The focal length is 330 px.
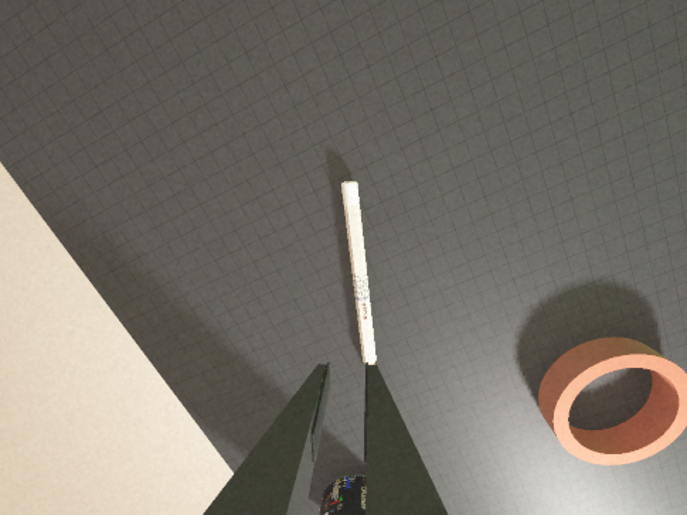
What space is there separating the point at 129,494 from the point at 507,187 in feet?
6.799

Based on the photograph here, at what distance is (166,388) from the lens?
135.5 cm

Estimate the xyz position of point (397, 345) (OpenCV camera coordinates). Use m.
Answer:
(0.043, 0.069, 0.245)

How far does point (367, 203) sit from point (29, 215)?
1.486 m

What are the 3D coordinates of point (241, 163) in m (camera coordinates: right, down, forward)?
(-0.065, -0.061, 0.224)

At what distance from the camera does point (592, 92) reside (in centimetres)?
18.9

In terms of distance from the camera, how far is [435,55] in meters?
0.195

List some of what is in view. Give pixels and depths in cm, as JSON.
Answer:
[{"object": "pencil", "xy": [359, 269], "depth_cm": 22.3}]

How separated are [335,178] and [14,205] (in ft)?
4.917

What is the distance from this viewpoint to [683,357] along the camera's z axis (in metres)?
0.221

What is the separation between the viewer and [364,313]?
230mm

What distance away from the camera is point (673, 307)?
21.3 centimetres

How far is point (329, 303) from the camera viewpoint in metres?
0.242

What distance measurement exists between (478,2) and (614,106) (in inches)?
4.00

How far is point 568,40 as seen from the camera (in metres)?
0.185
